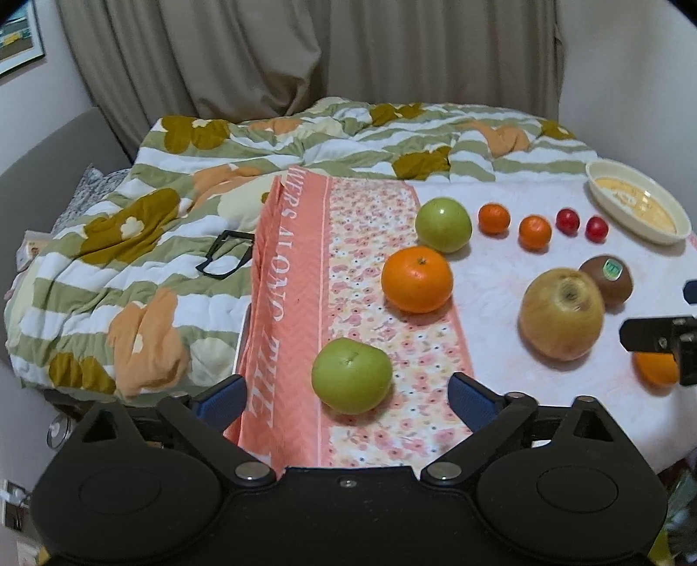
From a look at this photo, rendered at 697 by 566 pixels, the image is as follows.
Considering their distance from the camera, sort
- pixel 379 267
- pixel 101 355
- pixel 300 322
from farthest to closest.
pixel 101 355 > pixel 379 267 > pixel 300 322

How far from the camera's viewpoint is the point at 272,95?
115.2cm

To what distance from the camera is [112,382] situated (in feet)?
1.819

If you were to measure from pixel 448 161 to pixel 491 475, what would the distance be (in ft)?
2.693

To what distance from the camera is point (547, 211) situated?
0.344m

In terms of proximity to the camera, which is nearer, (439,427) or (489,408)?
(489,408)

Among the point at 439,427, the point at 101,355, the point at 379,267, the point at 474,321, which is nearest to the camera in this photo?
the point at 439,427

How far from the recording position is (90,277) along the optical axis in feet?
1.990

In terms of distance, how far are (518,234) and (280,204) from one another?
0.283 metres

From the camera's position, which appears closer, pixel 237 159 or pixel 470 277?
pixel 470 277

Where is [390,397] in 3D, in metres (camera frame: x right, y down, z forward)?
(0.030, 0.067, 0.225)

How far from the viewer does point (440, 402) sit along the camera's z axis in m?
0.217

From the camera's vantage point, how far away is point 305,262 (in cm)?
32.6

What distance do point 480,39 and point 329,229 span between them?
54.85 inches

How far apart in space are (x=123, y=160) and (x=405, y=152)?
130.7cm

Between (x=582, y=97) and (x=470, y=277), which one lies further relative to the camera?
(x=582, y=97)

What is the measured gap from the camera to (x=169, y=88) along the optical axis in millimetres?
1026

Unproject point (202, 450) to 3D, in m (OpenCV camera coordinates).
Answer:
(-0.035, 0.035, 0.067)

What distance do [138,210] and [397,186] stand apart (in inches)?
28.95

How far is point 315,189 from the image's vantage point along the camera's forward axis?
42.9 centimetres

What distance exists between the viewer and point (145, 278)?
0.646 metres

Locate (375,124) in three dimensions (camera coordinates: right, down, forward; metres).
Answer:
(0.094, -0.633, 1.026)

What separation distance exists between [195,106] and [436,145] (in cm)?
102.8
